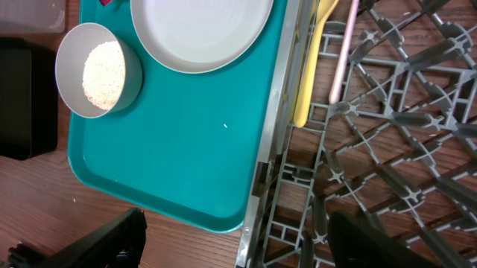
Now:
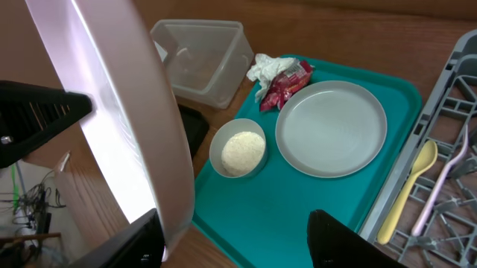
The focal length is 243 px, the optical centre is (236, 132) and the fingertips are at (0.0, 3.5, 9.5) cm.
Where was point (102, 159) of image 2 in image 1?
out of view
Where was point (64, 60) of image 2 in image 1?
out of view
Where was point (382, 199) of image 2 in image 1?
[279, 71]
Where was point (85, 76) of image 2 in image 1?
out of view
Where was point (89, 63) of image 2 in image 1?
out of view
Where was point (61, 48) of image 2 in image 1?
out of view
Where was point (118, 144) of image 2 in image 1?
out of view
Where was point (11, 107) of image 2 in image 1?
out of view
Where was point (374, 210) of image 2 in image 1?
[272, 93]
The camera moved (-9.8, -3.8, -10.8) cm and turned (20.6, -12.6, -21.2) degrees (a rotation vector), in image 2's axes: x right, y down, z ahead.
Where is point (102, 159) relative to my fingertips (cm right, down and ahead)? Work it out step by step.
In image 1: out of view, so can't triangulate
Depth ≈ 21.8 cm
Right of the camera = (x - centre x) × depth / focal length = (102 - 236) × 21.8 / 243 = -12.0 cm
Down from the camera = (y - centre y) × depth / focal length = (159 - 132) × 21.8 / 243 = 2.4 cm
From the fingertips = (right, down, depth) - fingertips = (-12.0, 2.4, 21.8) - (0.0, 3.5, 9.5) = (-12.0, -1.1, 12.3) cm
Between the fingers? no
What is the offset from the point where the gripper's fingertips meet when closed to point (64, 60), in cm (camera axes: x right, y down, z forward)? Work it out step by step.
In image 1: out of view, so can't triangulate
Depth ≈ 19.8 cm
Right of the camera ≈ -14.2 cm
Down from the camera ≈ -6.0 cm
From the fingertips = (right, down, depth) - fingertips = (-14.2, -6.0, 19.8) - (0.0, 3.5, 9.5) = (-14.2, -9.5, 10.3) cm
Between the fingers? no
